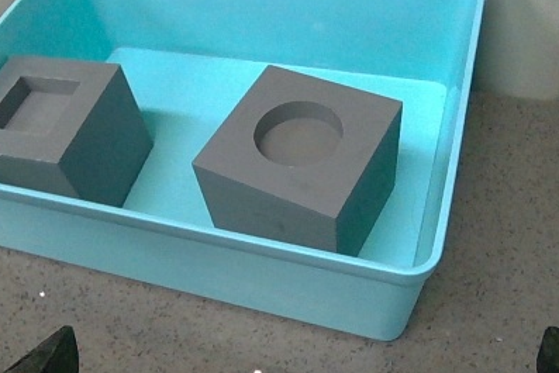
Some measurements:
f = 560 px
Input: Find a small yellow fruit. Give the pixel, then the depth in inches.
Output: There isn't a small yellow fruit in this view.
